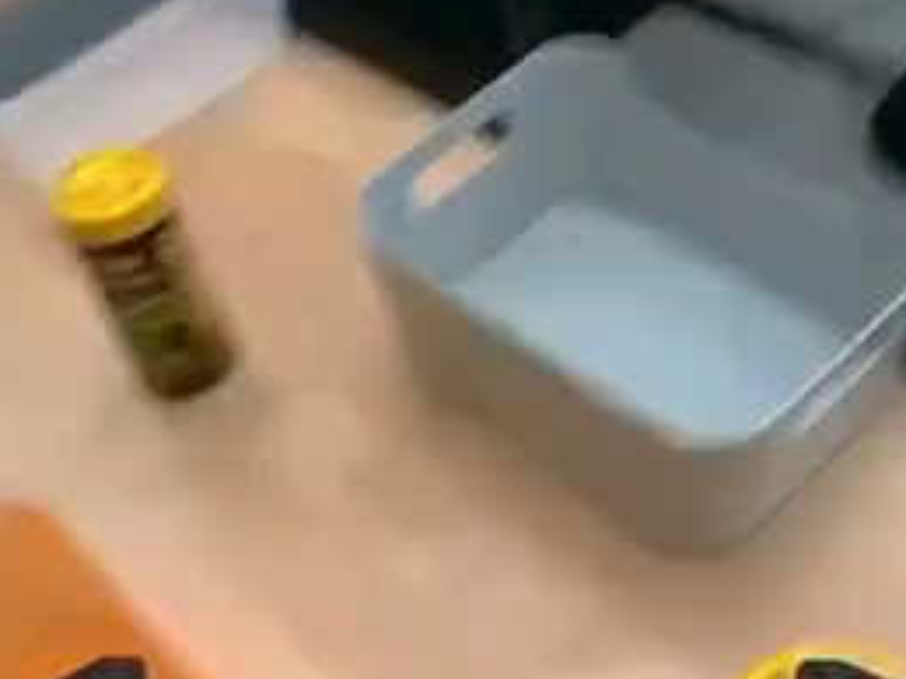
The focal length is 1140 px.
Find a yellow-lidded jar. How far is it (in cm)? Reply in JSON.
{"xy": [113, 190], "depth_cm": 43.8}
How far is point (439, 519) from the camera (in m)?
0.453
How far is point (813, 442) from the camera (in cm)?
39.0
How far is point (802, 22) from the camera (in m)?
1.894
